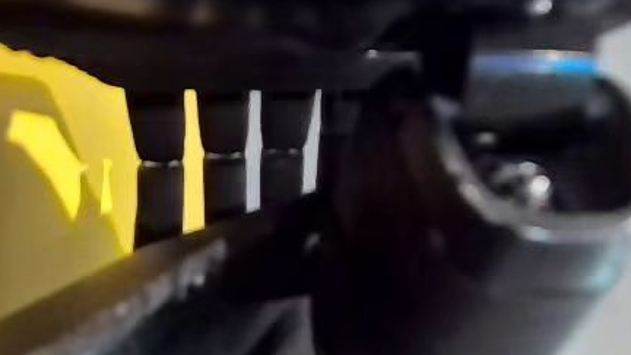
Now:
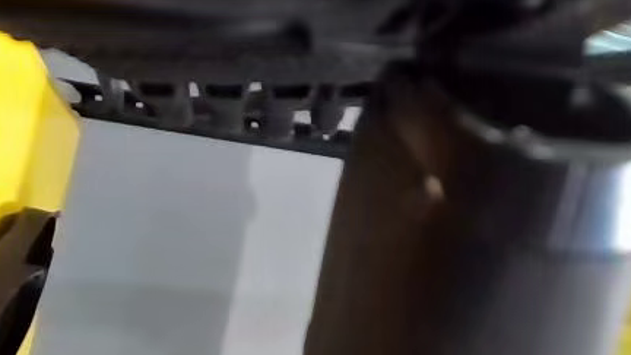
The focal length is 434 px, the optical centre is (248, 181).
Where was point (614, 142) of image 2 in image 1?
on the gripper
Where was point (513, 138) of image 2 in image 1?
on the gripper
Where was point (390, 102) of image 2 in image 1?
on the gripper
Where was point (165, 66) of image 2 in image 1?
on the gripper
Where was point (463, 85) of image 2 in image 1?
on the gripper
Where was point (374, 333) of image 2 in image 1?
on the gripper
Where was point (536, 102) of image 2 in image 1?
on the gripper
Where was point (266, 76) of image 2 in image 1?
on the gripper
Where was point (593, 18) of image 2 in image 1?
on the gripper
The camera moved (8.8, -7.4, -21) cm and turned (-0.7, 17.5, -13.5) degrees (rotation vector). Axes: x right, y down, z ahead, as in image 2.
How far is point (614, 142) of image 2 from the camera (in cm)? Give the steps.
In image 1: it moves with the camera, so can't triangulate
Estimated depth ~ 4.0 cm
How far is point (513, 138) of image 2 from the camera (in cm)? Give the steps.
In image 1: it moves with the camera, so can't triangulate
Estimated depth ~ 4.2 cm
